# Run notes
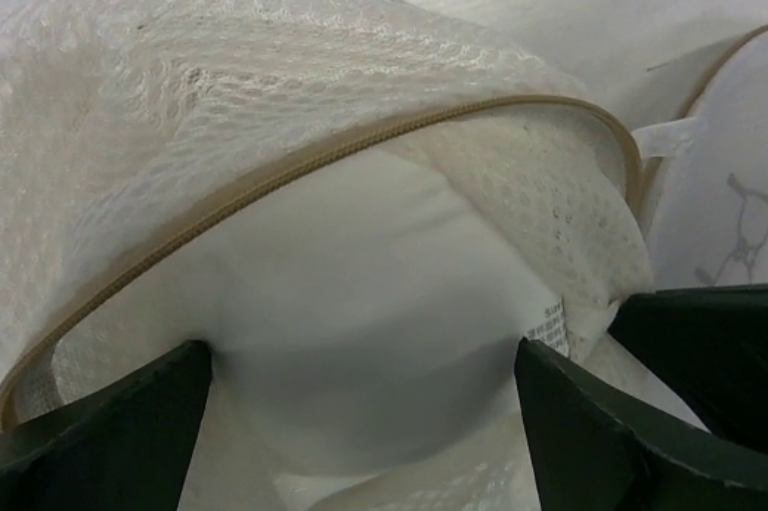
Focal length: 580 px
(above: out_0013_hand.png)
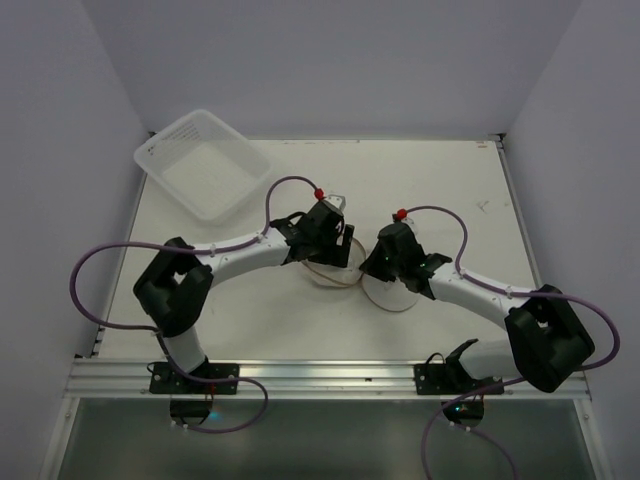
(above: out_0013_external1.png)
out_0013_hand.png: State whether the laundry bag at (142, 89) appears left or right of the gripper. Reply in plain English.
Left, judging by the image.
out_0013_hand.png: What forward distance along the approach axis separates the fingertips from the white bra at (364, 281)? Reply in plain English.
Close to 0.6 cm.
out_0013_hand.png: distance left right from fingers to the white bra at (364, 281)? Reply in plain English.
Maybe 0.1 cm left.
